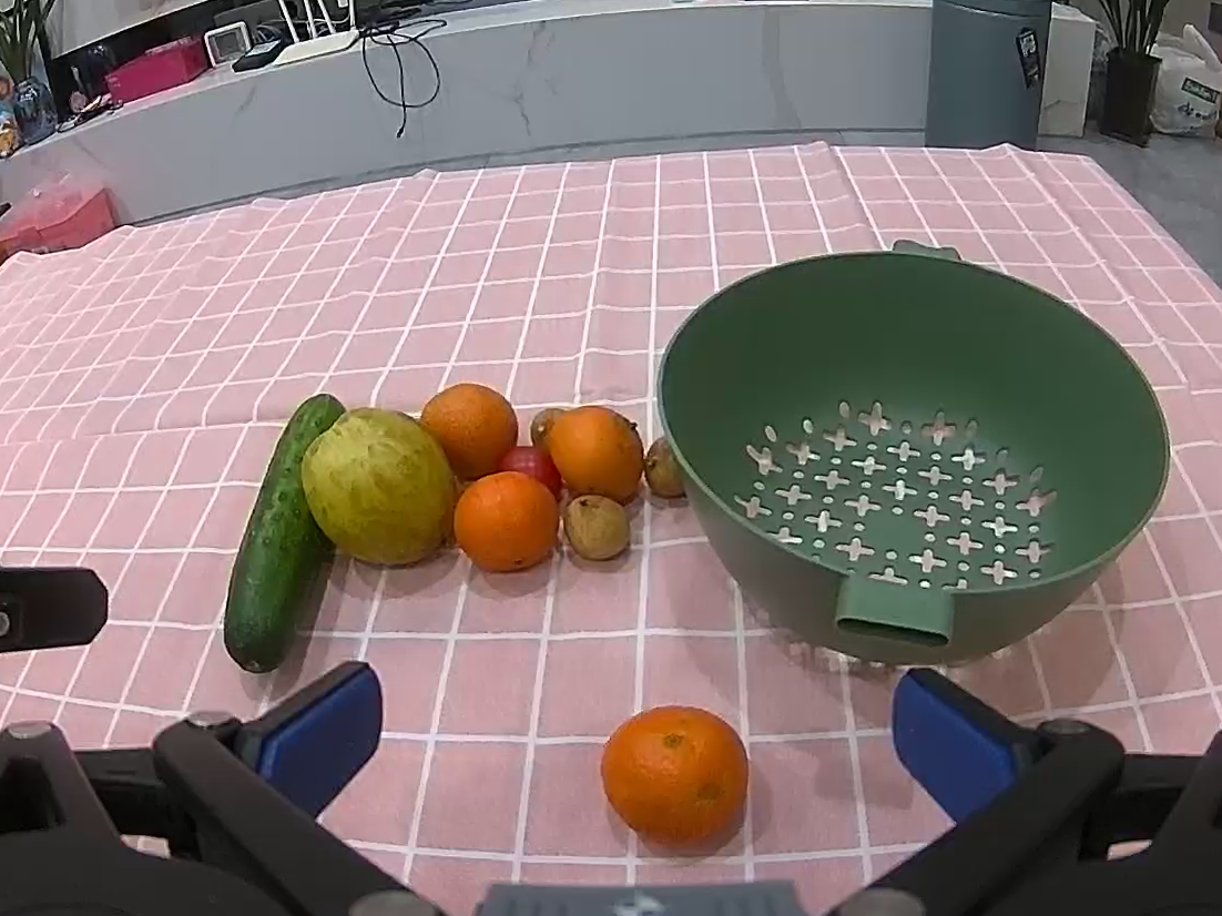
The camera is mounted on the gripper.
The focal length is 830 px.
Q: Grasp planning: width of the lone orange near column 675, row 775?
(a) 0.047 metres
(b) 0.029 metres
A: a
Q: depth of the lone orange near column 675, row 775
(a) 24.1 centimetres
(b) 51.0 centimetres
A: a
